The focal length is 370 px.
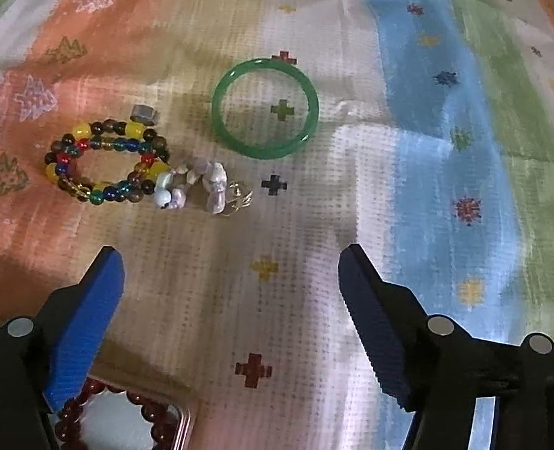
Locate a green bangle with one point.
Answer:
[266,108]

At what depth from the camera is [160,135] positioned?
0.24m

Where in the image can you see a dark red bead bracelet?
[112,437]

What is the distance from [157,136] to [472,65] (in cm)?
29.4

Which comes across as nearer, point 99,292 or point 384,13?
point 99,292

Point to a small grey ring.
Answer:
[143, 112]

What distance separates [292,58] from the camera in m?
0.27

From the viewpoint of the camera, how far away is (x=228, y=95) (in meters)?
0.25

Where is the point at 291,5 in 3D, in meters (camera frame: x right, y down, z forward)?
(0.017, -0.198, 0.296)

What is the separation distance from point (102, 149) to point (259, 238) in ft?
0.40

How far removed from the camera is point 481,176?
253 millimetres

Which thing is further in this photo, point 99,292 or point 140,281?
point 140,281

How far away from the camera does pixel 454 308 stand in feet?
0.72

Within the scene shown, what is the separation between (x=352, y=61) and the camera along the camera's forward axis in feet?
0.91

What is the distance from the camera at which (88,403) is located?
0.17 metres

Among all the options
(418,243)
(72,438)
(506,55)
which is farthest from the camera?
(506,55)

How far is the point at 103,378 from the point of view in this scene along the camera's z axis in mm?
177

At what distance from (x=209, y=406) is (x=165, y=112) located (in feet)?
0.63

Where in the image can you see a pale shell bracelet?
(202,186)

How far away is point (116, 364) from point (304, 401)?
0.343 feet

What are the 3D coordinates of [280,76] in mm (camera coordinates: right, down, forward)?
(4, -106, 250)
